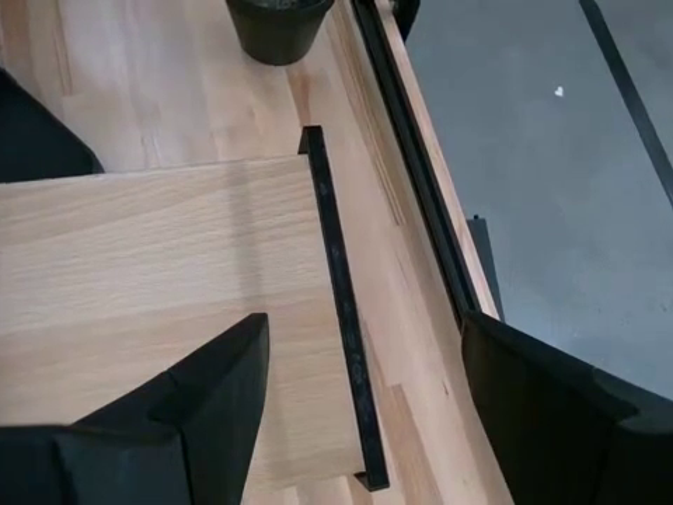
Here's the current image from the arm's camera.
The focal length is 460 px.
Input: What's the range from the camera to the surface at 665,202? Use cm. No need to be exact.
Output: 161
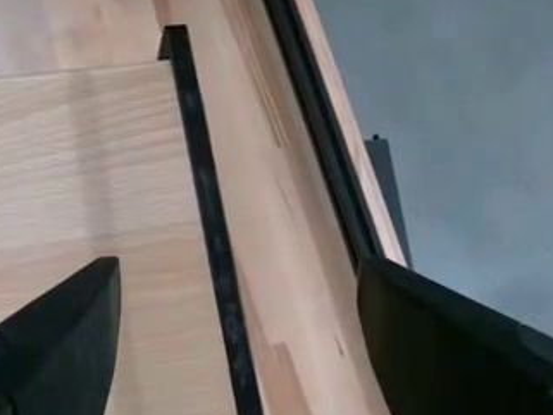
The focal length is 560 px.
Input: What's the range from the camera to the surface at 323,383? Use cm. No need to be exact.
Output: 43
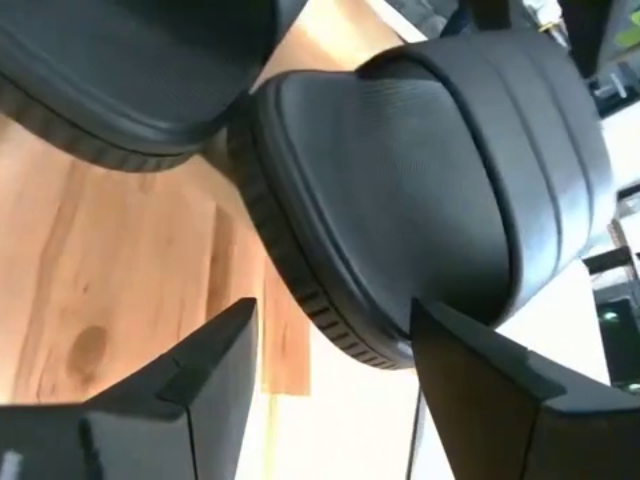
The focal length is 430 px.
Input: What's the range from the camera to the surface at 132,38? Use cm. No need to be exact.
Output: 10
